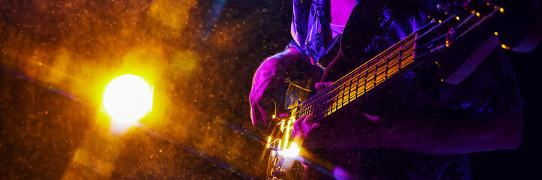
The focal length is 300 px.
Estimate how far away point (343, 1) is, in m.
1.152
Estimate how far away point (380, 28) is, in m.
0.913
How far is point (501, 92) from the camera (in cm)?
60.2
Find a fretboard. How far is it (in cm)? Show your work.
Pixel: (361, 79)
Endpoints: (298, 115), (414, 46)
Size in pixels = √((414 − 298)² + (115 − 46)²) = 135 px
Physical size ≈ 36.0 cm
Distance from the camera = focal length × physical size / size in pixels = 300 × 36.0 / 135 = 80.0 cm
